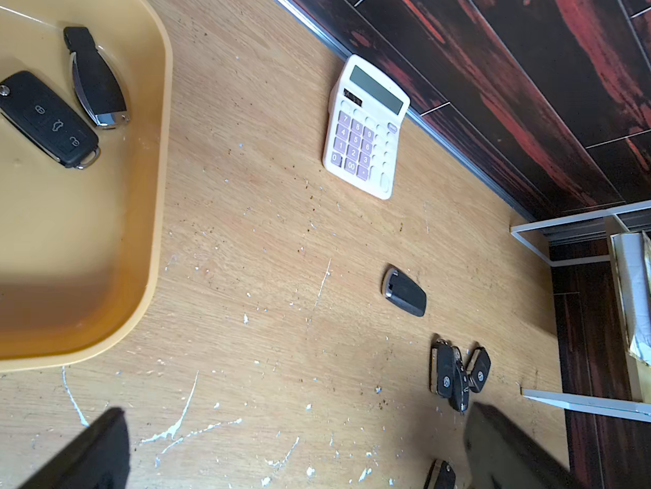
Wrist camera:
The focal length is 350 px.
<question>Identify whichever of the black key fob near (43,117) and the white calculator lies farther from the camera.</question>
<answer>the white calculator</answer>
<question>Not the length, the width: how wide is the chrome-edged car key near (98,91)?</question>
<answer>3.0 cm</answer>
